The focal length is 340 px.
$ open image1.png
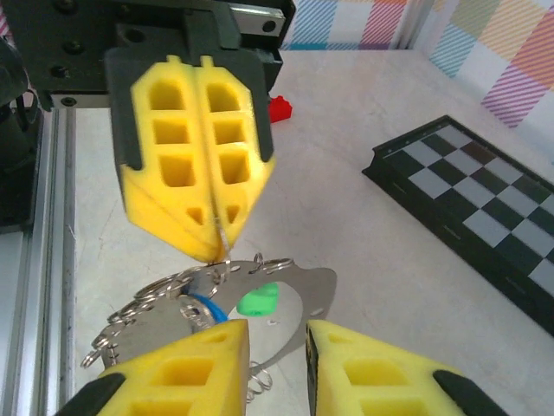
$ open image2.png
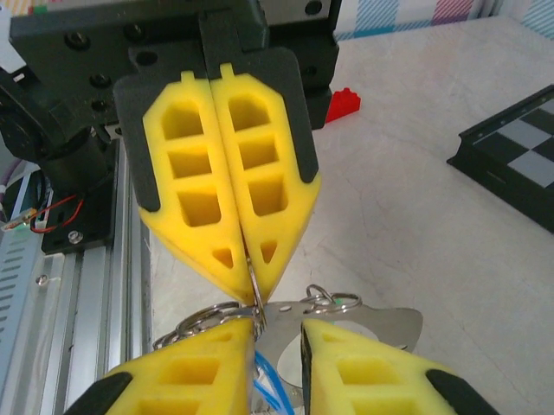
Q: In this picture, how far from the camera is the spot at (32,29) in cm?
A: 9.2 cm.
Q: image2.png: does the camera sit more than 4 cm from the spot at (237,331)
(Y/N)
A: Y.
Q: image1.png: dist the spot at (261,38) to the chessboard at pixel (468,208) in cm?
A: 34.3 cm.
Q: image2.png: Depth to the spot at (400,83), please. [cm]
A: 52.6 cm.
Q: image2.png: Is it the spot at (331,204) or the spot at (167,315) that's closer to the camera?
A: The spot at (167,315).
